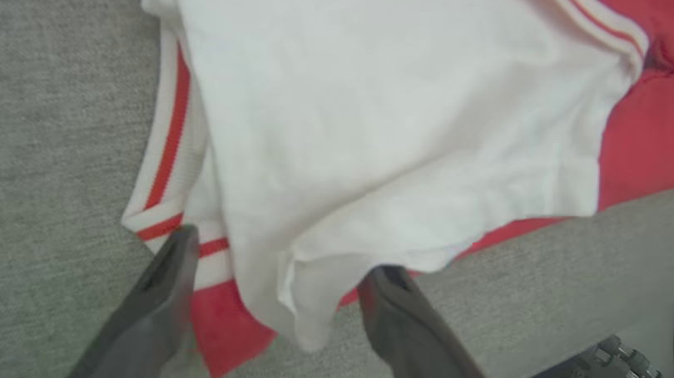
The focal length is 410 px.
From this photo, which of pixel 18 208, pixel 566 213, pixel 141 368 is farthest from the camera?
pixel 566 213

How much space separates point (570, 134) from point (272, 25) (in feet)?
0.32

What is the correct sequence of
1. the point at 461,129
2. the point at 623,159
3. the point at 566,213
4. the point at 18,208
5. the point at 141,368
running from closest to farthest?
the point at 141,368 → the point at 18,208 → the point at 461,129 → the point at 566,213 → the point at 623,159

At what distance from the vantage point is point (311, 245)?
93mm

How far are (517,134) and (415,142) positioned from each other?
1.09 inches

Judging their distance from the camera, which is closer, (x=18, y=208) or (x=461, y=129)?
(x=18, y=208)

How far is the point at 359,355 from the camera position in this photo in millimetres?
141

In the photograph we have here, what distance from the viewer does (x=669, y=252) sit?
0.741 ft

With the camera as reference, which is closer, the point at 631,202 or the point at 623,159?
the point at 623,159

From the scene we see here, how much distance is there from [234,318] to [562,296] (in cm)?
14.5

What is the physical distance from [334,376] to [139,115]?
10.5 cm

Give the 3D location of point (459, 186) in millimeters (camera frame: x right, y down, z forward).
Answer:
(30, -1, 109)

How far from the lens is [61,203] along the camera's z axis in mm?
94

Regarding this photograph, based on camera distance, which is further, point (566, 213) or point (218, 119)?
point (566, 213)

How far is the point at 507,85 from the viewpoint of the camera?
0.12 meters

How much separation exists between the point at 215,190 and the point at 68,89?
4.6 cm

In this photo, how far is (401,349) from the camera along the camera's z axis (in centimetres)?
7.8

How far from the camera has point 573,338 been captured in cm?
19.7

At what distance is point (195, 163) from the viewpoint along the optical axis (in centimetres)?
10.5

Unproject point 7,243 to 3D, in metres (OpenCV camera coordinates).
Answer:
(-0.083, 0.014, 0.088)

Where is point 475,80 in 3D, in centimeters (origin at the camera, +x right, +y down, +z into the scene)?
(3.8, -3.0, 12.4)

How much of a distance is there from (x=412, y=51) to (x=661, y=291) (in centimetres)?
20.0

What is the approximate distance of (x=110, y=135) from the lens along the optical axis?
3.91 inches
